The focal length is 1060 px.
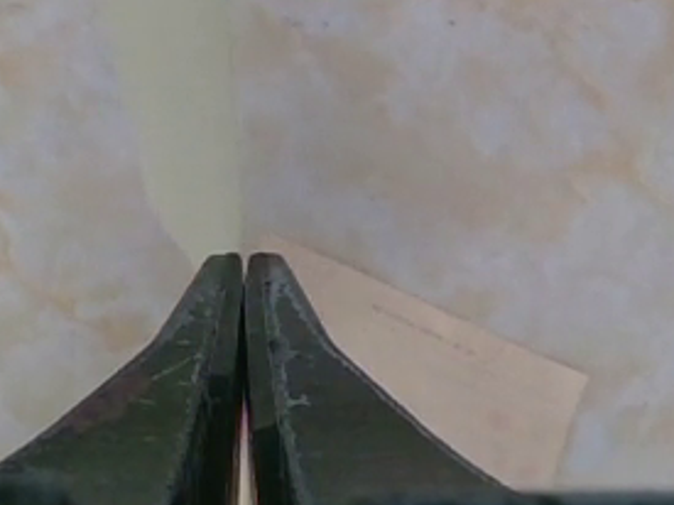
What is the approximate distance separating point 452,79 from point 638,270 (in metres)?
0.110

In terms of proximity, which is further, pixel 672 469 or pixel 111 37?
pixel 672 469

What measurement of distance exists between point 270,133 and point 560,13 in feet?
0.458

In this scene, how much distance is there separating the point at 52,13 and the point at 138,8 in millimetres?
34

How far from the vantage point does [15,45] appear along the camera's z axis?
0.402 meters

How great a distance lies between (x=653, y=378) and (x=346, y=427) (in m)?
0.379

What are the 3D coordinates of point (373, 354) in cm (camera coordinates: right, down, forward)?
(1.3, 3.8, 42.0)

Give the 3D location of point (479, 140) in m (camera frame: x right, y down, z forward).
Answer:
(0.058, -0.047, 0.441)

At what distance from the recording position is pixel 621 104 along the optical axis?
45.7 cm

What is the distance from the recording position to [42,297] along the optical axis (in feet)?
1.293

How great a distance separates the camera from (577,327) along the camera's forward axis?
1.445 feet

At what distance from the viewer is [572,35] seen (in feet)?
1.497

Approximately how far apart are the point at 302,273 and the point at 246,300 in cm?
29.1

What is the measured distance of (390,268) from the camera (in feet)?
1.396

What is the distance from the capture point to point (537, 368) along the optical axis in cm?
43.3

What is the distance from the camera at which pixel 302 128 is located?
42.4 cm

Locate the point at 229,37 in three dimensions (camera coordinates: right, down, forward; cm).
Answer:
(-4.4, -8.7, 42.1)

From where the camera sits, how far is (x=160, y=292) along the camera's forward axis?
1.325 feet

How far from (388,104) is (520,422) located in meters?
0.136
